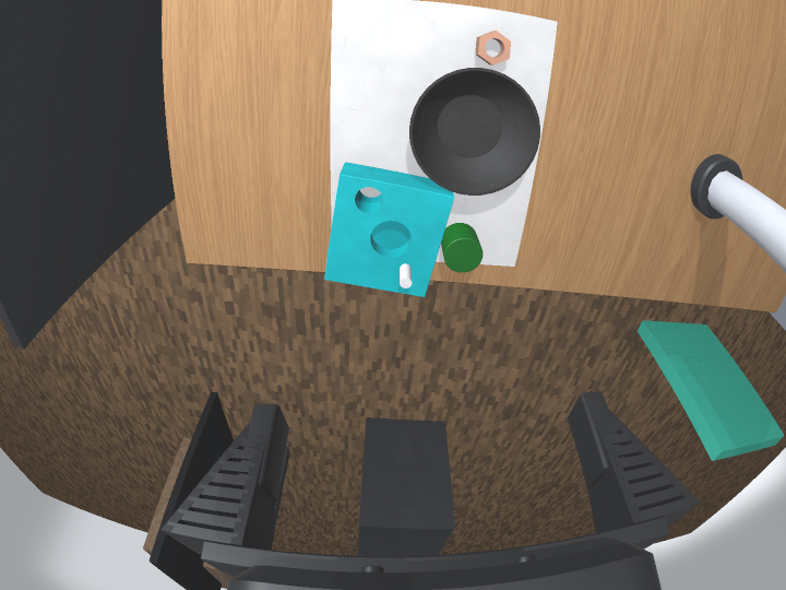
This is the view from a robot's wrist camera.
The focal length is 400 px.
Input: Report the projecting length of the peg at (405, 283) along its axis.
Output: 0.03 m
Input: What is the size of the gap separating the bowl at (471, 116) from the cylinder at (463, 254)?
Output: 0.05 m
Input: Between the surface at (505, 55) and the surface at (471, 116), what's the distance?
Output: 0.08 m
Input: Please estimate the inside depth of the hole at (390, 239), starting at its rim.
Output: 0.02 m
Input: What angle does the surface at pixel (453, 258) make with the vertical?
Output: 90°
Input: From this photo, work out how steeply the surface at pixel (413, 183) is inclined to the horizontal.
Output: 89°
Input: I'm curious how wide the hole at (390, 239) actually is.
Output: 0.04 m
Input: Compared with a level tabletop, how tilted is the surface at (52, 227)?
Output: 90°
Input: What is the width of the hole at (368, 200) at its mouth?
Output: 0.03 m
